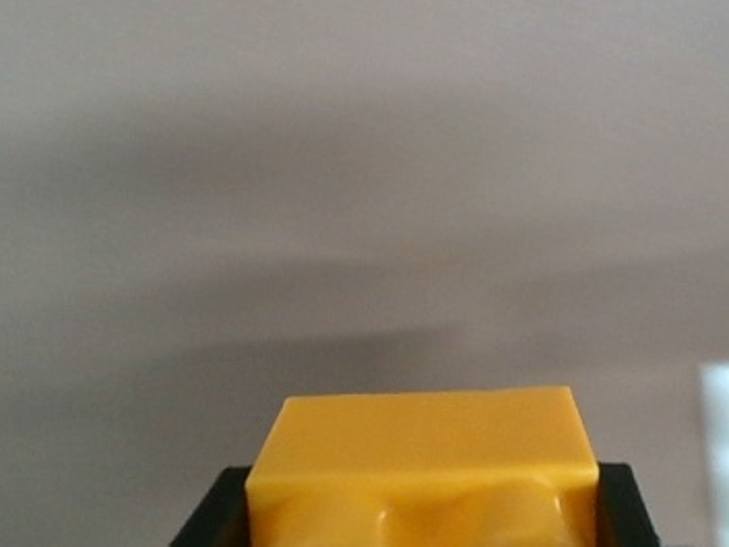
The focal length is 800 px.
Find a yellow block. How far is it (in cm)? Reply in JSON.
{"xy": [405, 512], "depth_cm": 13.5}
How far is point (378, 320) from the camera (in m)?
0.255
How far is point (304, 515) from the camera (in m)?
0.130
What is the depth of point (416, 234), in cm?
25.0
